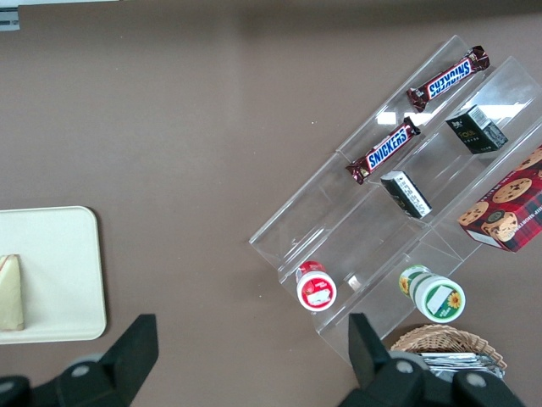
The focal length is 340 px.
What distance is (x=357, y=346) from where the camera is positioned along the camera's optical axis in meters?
0.125

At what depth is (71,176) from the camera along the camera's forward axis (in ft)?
1.963

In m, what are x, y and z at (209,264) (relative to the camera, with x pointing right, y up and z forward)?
(-0.122, -0.116, 0.615)

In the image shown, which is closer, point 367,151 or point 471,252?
point 471,252

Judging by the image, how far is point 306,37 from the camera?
1.938 feet

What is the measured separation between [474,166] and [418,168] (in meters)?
0.090

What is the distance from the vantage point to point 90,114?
0.592 meters

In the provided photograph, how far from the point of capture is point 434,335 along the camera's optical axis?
613mm

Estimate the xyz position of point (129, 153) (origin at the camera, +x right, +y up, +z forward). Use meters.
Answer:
(-0.261, 0.085, 0.598)

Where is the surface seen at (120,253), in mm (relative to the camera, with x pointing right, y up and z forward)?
(-282, -94, 611)

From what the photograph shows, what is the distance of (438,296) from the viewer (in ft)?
1.265

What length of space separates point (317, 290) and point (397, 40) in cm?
46.1

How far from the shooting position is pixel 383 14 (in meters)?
0.591

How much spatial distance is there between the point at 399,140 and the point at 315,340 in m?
0.389

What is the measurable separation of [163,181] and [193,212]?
3.02 inches

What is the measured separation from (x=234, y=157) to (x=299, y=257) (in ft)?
0.704

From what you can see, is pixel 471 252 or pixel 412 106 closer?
pixel 471 252

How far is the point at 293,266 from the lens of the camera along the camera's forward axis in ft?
1.962

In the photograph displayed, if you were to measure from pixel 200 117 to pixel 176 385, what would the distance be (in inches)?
19.58

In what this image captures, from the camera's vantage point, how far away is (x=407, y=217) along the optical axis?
1.973 feet

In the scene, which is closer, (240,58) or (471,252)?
(471,252)
